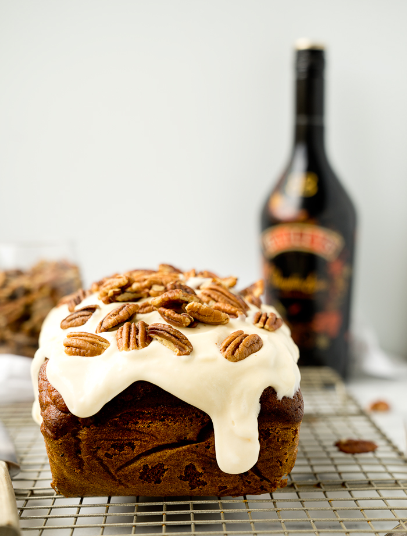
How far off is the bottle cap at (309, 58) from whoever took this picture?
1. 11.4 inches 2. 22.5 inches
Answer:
2
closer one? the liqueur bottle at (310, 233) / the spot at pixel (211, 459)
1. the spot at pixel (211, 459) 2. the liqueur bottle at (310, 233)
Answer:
1
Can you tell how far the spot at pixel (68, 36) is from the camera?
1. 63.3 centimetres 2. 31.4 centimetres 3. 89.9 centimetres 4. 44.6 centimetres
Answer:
1
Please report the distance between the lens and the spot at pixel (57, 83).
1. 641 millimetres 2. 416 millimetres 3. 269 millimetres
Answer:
1
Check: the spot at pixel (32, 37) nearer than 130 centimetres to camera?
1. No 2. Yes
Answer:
2
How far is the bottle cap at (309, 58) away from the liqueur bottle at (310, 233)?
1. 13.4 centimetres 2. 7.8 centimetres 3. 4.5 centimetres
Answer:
1
